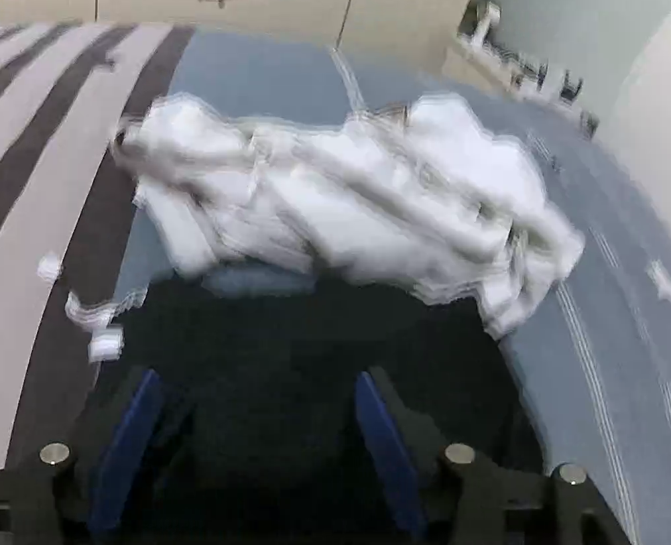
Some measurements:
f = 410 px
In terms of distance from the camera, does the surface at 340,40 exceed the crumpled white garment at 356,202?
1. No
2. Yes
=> 2
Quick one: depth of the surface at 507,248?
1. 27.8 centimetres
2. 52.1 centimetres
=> 1
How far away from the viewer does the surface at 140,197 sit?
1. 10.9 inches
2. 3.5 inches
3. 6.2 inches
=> 1
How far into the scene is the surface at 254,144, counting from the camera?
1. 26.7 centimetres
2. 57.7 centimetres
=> 1
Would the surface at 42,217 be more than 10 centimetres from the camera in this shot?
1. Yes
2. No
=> 1
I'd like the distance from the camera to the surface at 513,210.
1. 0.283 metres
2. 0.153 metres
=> 1
